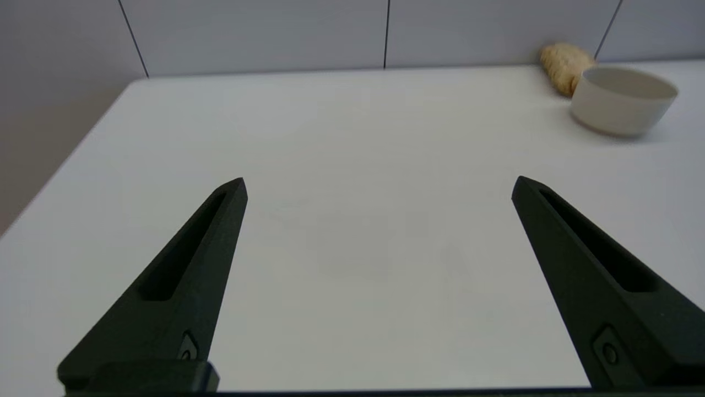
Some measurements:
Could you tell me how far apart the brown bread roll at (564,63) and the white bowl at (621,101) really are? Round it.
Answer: 15 cm
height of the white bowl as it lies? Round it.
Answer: 6 cm
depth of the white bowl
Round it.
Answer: 44 cm
